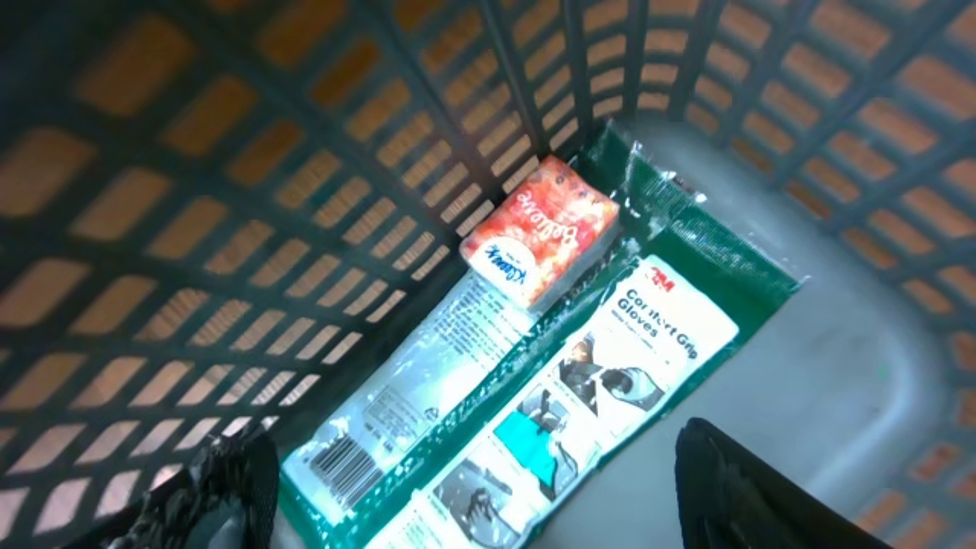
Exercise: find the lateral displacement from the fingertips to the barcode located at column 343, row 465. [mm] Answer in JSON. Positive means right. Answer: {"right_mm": -82}
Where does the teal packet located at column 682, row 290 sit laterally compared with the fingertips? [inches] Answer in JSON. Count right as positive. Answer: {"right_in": 4.0}
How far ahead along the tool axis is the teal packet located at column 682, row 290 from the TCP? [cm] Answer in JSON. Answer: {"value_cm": 16.1}
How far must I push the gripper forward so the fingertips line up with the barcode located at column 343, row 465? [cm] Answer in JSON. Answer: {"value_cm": 13.3}
